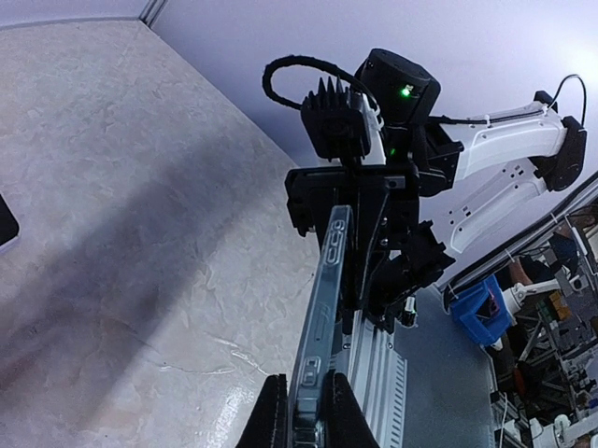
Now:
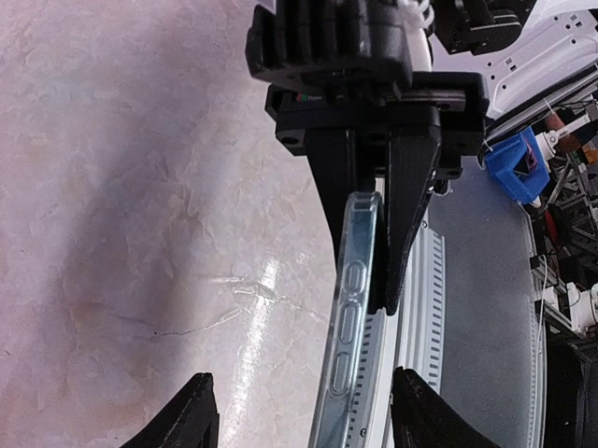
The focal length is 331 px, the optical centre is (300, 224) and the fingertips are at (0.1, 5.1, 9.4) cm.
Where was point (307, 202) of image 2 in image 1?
[296, 306]
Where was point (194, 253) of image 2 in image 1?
[207, 315]
